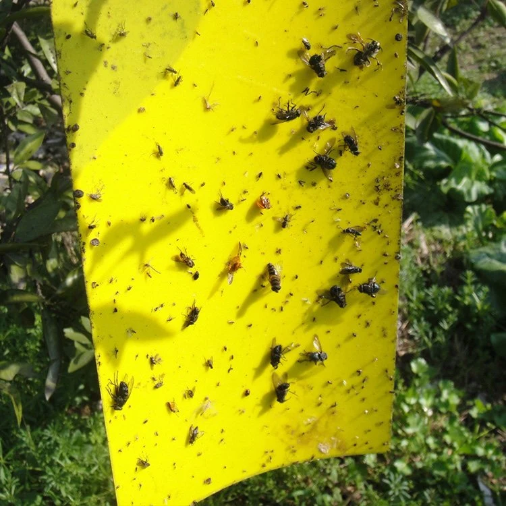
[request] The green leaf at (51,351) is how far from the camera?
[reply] 0.377 metres.
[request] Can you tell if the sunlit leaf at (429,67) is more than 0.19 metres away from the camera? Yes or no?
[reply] Yes.
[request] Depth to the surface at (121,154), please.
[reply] 0.307 metres.
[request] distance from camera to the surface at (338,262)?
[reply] 0.351 metres.
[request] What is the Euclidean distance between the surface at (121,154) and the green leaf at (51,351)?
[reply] 0.112 metres.
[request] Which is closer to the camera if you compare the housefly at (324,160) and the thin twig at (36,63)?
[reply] The housefly.
